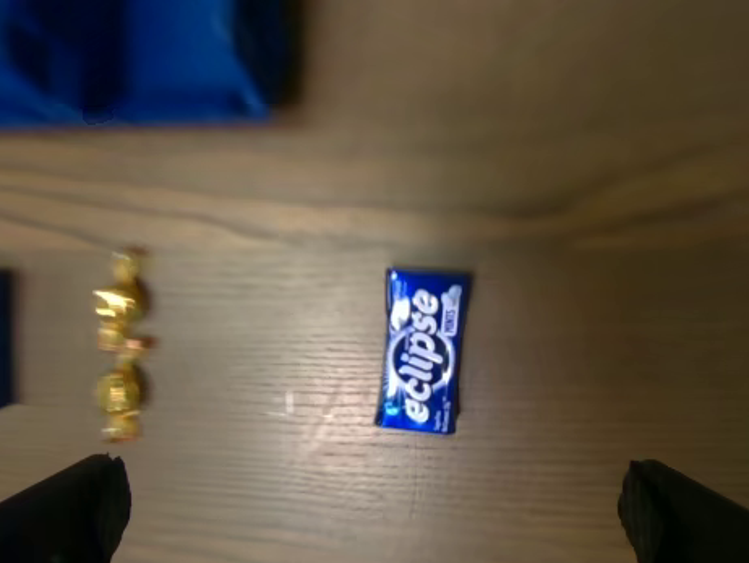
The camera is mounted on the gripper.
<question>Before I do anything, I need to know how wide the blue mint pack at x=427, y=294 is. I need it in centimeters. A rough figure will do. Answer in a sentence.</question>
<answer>To fit around the blue mint pack at x=427, y=294, the fingers should spread 3 centimeters.</answer>
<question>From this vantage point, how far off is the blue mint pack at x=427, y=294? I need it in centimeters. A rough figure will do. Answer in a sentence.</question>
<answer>From the viewpoint of this photo, the blue mint pack at x=427, y=294 is 25 centimeters away.</answer>
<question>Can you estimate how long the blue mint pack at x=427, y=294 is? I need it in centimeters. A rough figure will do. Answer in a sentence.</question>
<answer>At its longest, the blue mint pack at x=427, y=294 measures roughly 8 centimeters.</answer>
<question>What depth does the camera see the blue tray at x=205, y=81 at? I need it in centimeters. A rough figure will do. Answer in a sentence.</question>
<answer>Measured from the camera, the blue tray at x=205, y=81 is 27 centimeters away.</answer>
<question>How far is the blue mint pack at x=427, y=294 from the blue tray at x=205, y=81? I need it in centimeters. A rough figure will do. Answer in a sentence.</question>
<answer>The actual distance between the blue mint pack at x=427, y=294 and the blue tray at x=205, y=81 is close to 16 centimeters.</answer>
